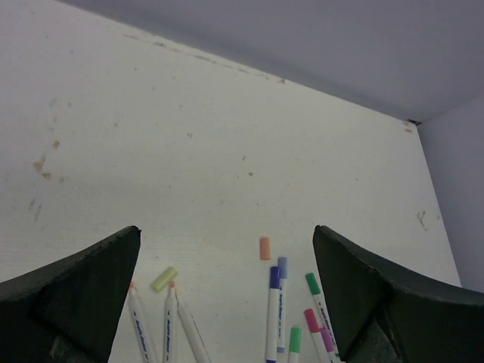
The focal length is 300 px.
**Question:** Whether the periwinkle-blue plastic pen cap @ (274,270) is to the gripper's right.
**Answer:** Yep.

**Question:** How far do I shift left or right to line up with the white pen @ (147,345)? [inches] Use signs: + is left.
**Answer:** +3.7

**Question:** By how much, and which way, is the green cap @ (314,289) off to the side of the gripper? [inches] Count left as positive.
**Answer:** -4.4

**Question:** Can you tell how far the white pen @ (147,345) is from the camera? [inches]
**Answer:** 11.9

